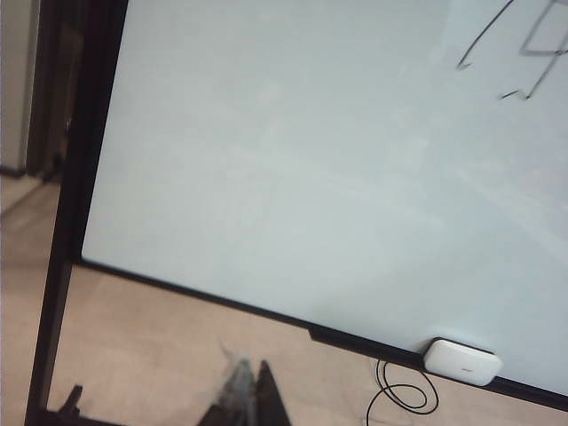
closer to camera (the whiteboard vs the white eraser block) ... The whiteboard.
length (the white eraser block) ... 13cm.
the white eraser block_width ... 6cm.
